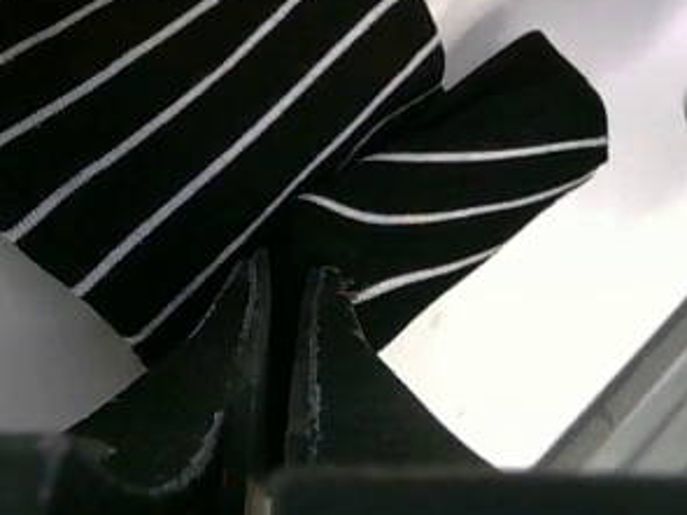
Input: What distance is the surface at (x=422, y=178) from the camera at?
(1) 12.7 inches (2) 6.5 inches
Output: 2
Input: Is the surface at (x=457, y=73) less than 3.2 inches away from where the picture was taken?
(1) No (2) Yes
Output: 1
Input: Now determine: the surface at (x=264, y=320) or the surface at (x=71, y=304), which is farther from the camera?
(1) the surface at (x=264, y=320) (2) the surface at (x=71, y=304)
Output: 2
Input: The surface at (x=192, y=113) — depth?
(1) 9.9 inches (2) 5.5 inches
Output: 2
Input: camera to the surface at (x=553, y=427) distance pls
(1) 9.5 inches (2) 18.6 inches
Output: 1
